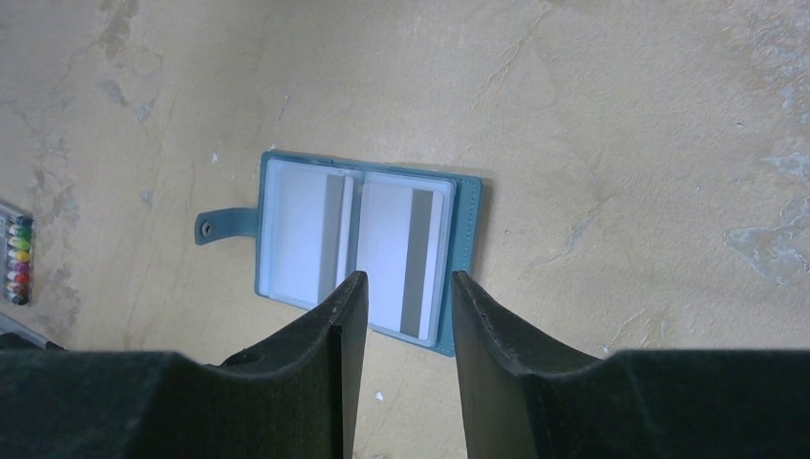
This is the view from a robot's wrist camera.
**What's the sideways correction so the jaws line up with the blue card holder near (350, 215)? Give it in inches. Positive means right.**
-1.5

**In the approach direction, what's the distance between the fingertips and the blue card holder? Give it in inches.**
3.5

